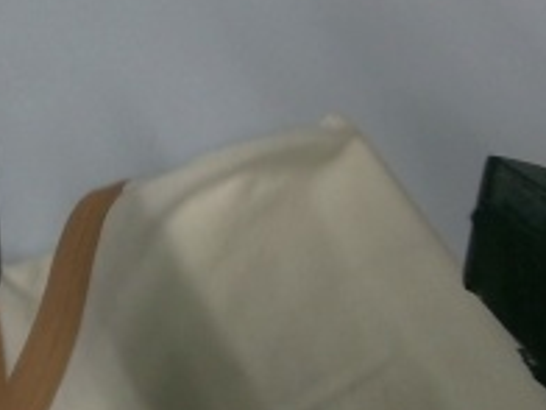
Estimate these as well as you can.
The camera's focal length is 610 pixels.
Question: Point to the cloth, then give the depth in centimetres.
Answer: (307, 283), 14.9 centimeters

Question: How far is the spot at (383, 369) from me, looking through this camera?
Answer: 14.3 centimeters.

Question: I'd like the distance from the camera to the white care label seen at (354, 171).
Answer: No white care label visible.

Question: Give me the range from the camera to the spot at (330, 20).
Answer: 17.8 centimeters.

